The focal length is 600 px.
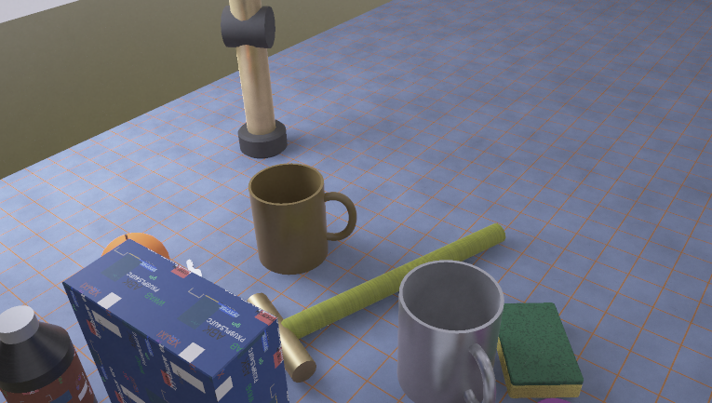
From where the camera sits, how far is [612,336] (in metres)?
0.623

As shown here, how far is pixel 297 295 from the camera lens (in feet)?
2.232

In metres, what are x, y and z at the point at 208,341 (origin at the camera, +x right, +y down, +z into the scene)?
(-0.089, 0.085, 0.363)

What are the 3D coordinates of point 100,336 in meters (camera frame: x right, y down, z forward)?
(-0.178, 0.094, 0.418)

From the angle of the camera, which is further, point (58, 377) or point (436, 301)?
point (436, 301)

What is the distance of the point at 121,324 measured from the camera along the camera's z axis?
382 millimetres

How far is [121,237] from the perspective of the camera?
662 millimetres

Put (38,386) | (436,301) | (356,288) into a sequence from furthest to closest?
(356,288) > (436,301) > (38,386)

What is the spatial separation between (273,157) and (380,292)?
0.354m

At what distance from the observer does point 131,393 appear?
1.449 ft

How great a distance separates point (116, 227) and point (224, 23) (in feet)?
1.017

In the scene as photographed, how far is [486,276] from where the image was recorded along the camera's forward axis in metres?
0.547

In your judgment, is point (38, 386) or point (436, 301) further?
point (436, 301)

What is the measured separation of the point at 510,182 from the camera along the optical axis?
0.855 m

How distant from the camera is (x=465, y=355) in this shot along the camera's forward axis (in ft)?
1.665

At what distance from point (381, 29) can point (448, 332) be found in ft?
3.341

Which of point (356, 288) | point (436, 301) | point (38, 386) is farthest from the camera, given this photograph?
point (356, 288)

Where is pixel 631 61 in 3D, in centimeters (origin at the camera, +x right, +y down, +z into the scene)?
(53.8, -27.3, 118.9)

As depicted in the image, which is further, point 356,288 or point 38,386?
point 356,288

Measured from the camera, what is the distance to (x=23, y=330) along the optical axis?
47.4 cm

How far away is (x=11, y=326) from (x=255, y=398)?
228 mm

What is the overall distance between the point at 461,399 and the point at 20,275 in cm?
53.5

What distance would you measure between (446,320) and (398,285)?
7.9cm
